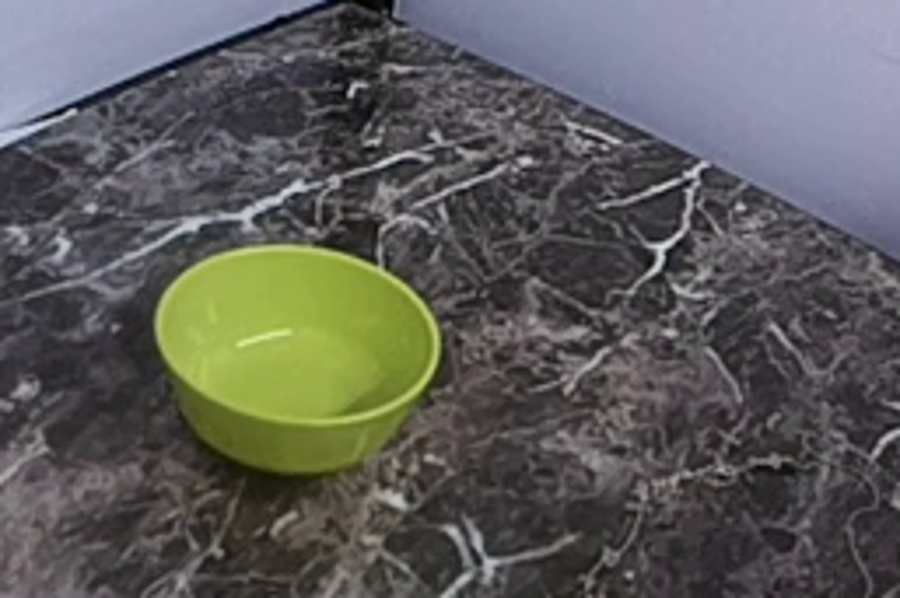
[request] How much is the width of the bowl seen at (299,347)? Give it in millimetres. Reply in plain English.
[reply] From the image, the width of the bowl seen at (299,347) is estimated at 109 millimeters.
